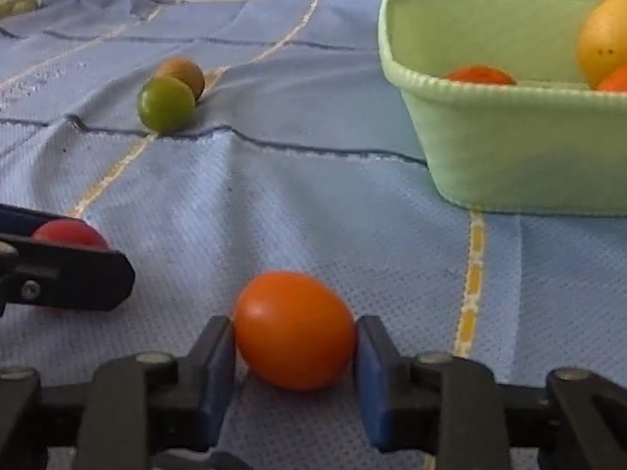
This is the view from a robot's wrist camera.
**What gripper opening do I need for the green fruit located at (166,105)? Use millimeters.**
28 mm

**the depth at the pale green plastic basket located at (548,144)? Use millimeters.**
192 mm

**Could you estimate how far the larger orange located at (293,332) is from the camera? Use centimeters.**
13.5 cm

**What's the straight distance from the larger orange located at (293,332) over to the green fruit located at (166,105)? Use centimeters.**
18.1 cm

